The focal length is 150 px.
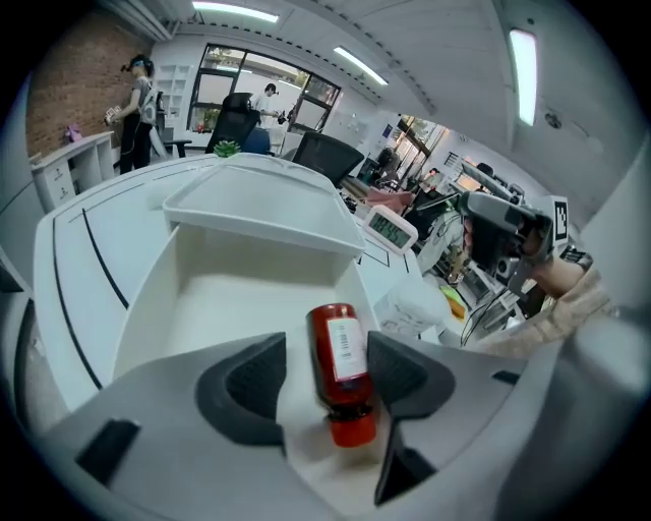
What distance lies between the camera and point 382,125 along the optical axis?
3.772 m

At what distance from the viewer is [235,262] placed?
0.151 meters

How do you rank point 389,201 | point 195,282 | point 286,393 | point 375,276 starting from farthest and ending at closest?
point 389,201
point 375,276
point 195,282
point 286,393

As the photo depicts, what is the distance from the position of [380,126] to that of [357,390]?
5886mm

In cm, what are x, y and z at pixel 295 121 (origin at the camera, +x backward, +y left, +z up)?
(-311.7, 78.2, 353.8)

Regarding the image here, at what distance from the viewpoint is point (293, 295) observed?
0.156 meters

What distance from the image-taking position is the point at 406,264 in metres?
0.375

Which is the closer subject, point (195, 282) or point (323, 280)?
point (195, 282)

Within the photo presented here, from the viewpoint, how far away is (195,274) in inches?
4.78

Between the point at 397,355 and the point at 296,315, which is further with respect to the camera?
the point at 296,315

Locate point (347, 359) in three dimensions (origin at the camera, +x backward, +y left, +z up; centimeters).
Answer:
(-9.1, -1.4, -6.7)

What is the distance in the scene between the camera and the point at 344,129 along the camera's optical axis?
3419 mm

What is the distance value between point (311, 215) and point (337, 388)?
0.163 meters

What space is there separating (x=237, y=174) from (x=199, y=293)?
15.9 centimetres

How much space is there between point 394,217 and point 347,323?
328mm

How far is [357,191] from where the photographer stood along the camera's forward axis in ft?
12.478

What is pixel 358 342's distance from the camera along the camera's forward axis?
101mm
